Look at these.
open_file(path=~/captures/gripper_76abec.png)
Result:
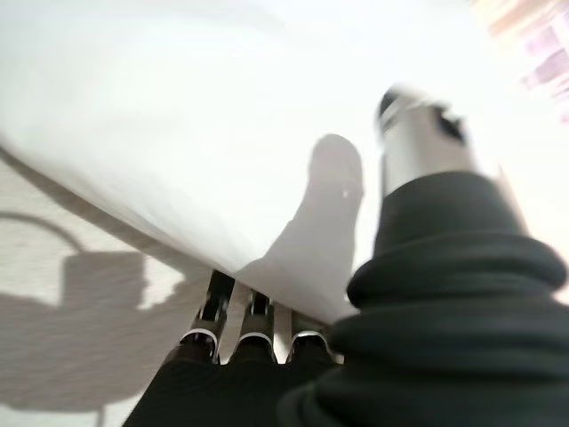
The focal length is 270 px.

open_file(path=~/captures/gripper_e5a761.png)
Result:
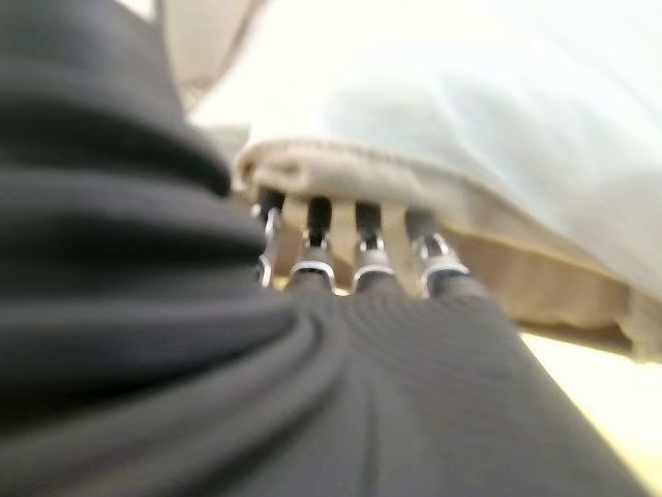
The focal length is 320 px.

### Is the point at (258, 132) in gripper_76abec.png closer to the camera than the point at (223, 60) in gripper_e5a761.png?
yes

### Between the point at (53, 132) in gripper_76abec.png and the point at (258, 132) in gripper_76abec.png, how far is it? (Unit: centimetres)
8.6

